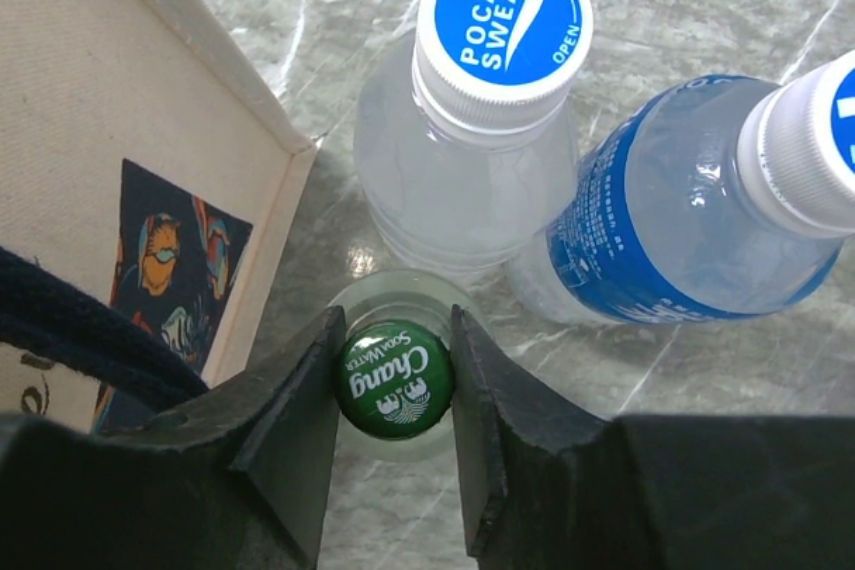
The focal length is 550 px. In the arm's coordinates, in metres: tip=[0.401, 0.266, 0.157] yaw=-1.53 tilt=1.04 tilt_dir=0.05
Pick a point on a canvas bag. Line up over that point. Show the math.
Canvas bag: at (131, 159)
Spot straight below the gripper: (395, 322)
Offset right in the picture ~ -0.069 m
Offset up in the picture ~ 0.042 m
Picture right, in the arm's axes = (cos(yaw), sin(yaw)) = (cos(-1.53), sin(-1.53)) = (0.041, -0.999)
Picture up, in the arm's axes = (-sin(yaw), cos(yaw)) = (0.999, 0.041)
Move = offset right * picture right + offset up * picture up = -0.069 * (0.041, -0.999) + 0.042 * (0.999, 0.041) = (0.039, 0.071) m
New position = tip + move = (0.401, 0.266) + (0.039, 0.071) = (0.440, 0.337) m
Length of the move = sqrt(0.039**2 + 0.071**2) = 0.081 m
Lined up to begin with (within 0.02 m)? 0.081 >= 0.02, so no
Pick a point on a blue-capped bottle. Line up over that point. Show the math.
Blue-capped bottle: at (466, 144)
Spot straight below the gripper: (395, 322)
Offset right in the picture ~ 0.016 m
Offset up in the picture ~ 0.034 m
Picture right, in the arm's axes = (cos(yaw), sin(yaw)) = (cos(-1.53), sin(-1.53)) = (0.041, -0.999)
Picture up, in the arm's axes = (-sin(yaw), cos(yaw)) = (0.999, 0.041)
Move = offset right * picture right + offset up * picture up = 0.016 * (0.041, -0.999) + 0.034 * (0.999, 0.041) = (0.035, -0.015) m
New position = tip + move = (0.401, 0.266) + (0.035, -0.015) = (0.436, 0.251) m
Length of the move = sqrt(0.035**2 + (-0.015)**2) = 0.038 m
Lined up to begin with (within 0.02 m)? 0.038 >= 0.02, so no
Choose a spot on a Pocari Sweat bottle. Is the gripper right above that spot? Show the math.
Pocari Sweat bottle: at (712, 209)
Spot straight below the gripper: (395, 322)
Offset right in the picture ~ 0.072 m
Offset up in the picture ~ 0.024 m
Picture right, in the arm's axes = (cos(yaw), sin(yaw)) = (cos(-1.53), sin(-1.53)) = (0.041, -0.999)
Picture up, in the arm's axes = (-sin(yaw), cos(yaw)) = (0.999, 0.041)
Move = offset right * picture right + offset up * picture up = 0.072 * (0.041, -0.999) + 0.024 * (0.999, 0.041) = (0.027, -0.071) m
New position = tip + move = (0.401, 0.266) + (0.027, -0.071) = (0.428, 0.195) m
Length of the move = sqrt(0.027**2 + (-0.071)**2) = 0.076 m
Lined up (within 0.02 m)? 0.076 >= 0.02, so no
